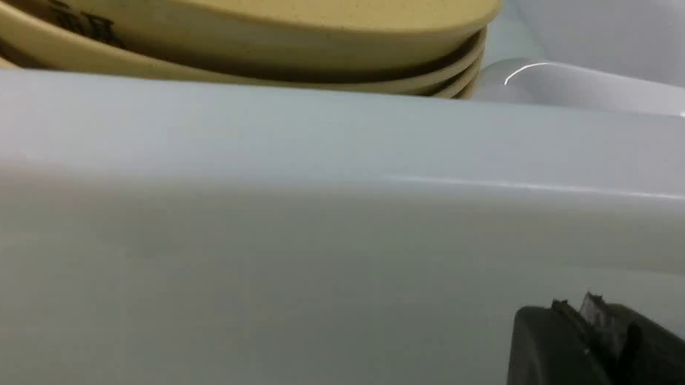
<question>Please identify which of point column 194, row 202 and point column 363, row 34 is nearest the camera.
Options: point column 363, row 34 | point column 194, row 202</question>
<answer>point column 194, row 202</answer>
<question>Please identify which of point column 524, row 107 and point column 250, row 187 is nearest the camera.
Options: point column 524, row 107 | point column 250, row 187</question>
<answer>point column 250, row 187</answer>
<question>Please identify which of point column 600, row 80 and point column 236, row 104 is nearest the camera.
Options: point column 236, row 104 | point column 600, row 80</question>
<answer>point column 236, row 104</answer>
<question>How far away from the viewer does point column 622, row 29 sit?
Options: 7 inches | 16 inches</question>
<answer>16 inches</answer>
